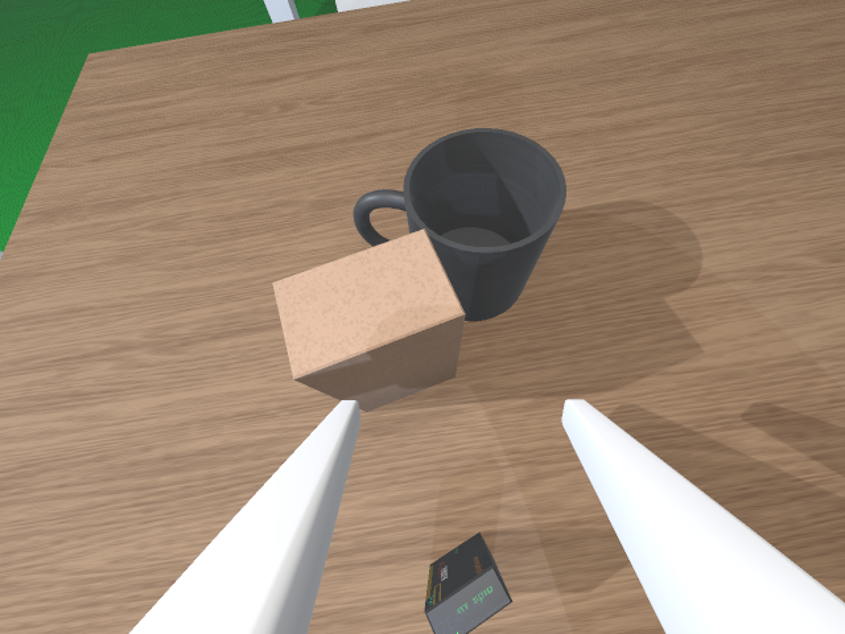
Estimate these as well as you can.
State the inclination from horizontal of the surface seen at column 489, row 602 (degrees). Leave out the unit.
0
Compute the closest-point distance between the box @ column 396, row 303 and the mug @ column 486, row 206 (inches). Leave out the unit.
0.4
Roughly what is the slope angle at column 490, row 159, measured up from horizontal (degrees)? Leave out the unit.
90
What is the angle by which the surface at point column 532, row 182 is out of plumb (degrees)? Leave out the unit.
0
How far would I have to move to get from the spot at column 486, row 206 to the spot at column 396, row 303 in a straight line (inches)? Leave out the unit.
5.7
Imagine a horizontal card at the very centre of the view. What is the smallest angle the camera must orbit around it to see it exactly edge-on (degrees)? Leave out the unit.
67
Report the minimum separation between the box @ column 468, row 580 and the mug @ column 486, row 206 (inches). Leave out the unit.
4.9
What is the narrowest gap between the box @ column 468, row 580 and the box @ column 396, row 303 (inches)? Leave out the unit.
3.3
